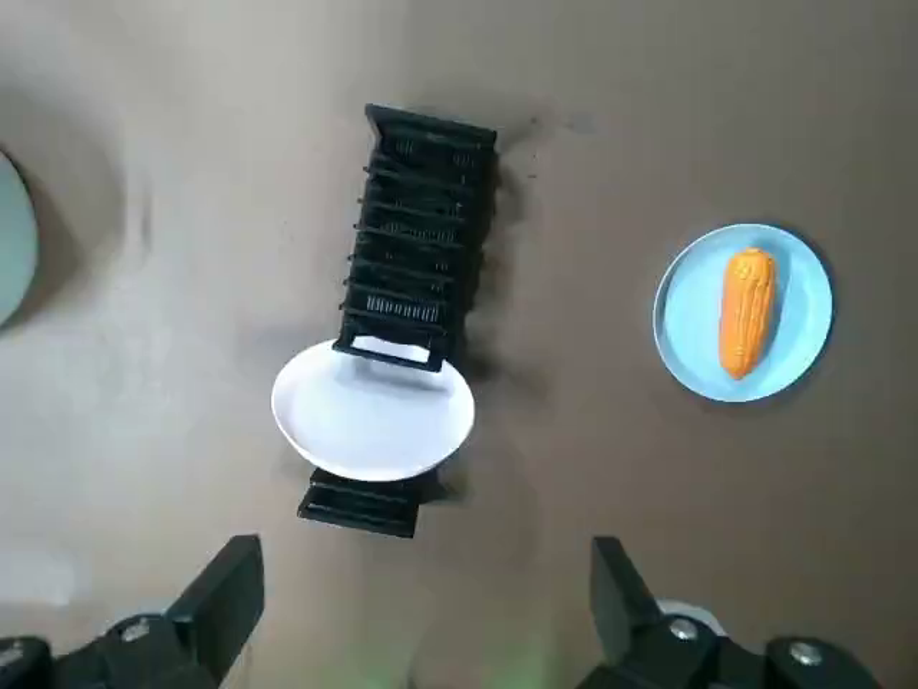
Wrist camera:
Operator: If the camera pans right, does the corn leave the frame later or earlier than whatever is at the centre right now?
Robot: later
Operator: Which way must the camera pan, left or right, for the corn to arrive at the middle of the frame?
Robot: right
